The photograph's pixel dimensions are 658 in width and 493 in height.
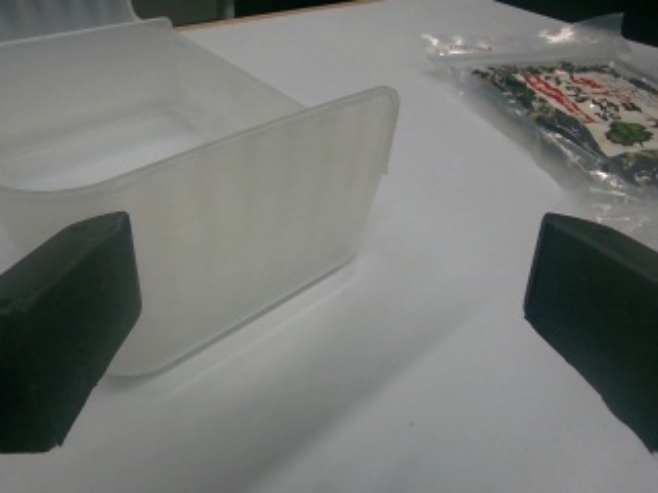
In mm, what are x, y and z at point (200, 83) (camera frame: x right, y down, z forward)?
(-81, -103, 277)

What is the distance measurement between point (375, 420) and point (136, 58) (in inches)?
10.04

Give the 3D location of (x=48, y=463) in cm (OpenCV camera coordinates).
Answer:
(-8.9, 6.9, 13.6)

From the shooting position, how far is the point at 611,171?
278mm

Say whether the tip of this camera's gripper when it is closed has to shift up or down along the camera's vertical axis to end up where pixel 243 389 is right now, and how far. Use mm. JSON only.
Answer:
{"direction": "down", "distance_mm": 51}

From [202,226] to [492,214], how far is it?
7.32 inches

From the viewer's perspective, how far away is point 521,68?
39.6 cm

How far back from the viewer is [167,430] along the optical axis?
0.486 feet

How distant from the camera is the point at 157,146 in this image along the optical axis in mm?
281

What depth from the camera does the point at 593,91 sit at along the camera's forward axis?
36.2 centimetres

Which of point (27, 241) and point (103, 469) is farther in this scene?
point (103, 469)

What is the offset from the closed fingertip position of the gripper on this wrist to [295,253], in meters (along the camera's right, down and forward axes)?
(-0.017, 0.001, 0.061)

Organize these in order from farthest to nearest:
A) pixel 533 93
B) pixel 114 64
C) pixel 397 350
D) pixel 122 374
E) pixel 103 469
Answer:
pixel 533 93 → pixel 114 64 → pixel 397 350 → pixel 122 374 → pixel 103 469

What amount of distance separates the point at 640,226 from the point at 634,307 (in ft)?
0.746

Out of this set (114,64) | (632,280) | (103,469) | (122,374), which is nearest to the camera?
(632,280)

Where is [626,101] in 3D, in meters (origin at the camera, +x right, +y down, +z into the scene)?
(0.226, -0.111, 0.351)

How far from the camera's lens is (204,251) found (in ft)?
0.445

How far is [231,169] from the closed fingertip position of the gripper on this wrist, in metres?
0.040

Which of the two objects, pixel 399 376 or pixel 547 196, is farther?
pixel 547 196

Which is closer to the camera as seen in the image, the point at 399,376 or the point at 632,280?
the point at 632,280

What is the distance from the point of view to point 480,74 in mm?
389

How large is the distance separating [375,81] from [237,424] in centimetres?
32.1

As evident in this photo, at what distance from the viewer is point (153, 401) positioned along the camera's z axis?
0.508 ft

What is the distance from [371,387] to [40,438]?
127 mm

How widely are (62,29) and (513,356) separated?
298 mm

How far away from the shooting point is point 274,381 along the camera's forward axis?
0.548 feet

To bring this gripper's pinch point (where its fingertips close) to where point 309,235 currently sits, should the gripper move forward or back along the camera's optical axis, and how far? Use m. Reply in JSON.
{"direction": "forward", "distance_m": 0.061}
